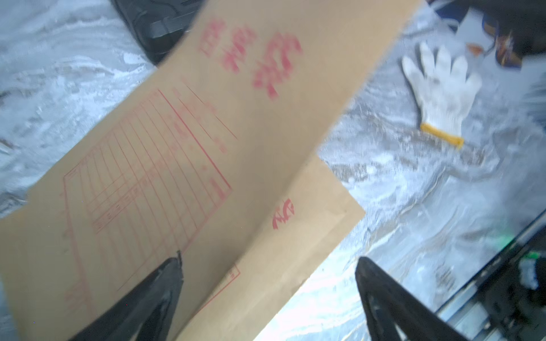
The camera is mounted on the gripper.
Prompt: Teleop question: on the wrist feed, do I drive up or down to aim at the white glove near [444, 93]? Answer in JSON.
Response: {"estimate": "up"}

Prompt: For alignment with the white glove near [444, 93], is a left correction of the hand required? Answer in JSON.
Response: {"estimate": false}

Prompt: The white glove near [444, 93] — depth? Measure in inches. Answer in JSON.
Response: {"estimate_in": 13.8}

